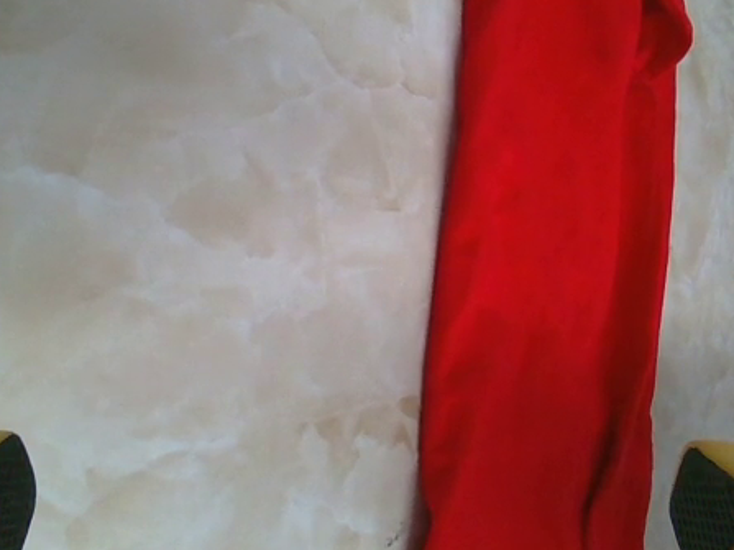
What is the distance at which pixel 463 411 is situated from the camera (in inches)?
9.33

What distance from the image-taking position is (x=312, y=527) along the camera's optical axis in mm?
197

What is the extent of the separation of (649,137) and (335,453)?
238 millimetres

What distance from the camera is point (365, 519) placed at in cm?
21.2

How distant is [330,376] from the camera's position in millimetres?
202

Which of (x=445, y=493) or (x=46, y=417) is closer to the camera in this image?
(x=46, y=417)

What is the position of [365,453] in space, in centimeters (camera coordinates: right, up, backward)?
(-0.1, -5.7, -21.3)

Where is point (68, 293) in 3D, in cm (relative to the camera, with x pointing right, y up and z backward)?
(-6.9, -0.4, -14.7)

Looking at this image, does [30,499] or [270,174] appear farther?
[270,174]

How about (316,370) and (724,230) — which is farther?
(724,230)

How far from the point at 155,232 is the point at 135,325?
0.078ft

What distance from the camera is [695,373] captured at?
16.12 inches

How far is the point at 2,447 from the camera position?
0.088m

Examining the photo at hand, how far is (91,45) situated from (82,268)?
5.4cm

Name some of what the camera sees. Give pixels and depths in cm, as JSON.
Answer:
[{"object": "red t-shirt", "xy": [555, 247], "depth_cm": 27.5}]

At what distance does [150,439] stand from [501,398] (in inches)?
5.36

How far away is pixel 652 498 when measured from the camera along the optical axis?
0.361 metres

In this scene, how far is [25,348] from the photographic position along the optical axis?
0.141 metres
